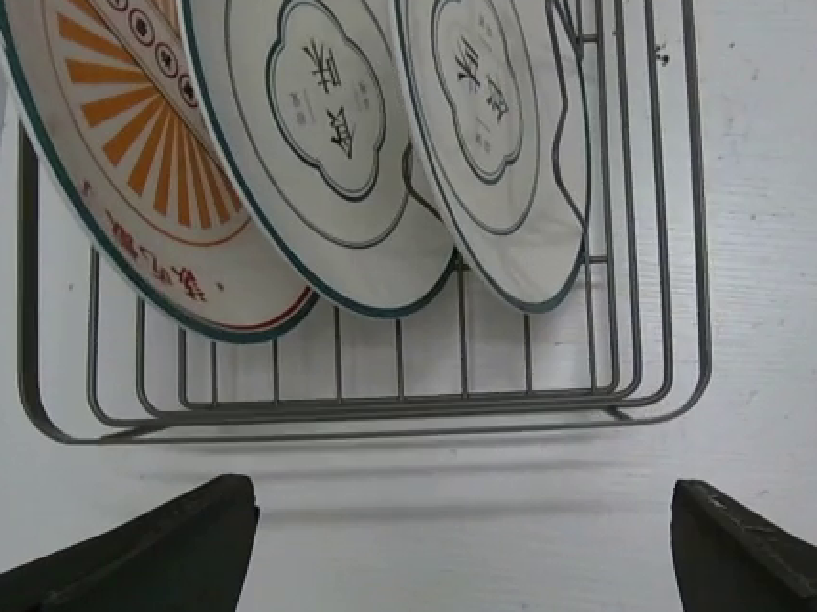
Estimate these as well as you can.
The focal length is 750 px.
* **the rack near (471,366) z-depth (millimeters):** 374
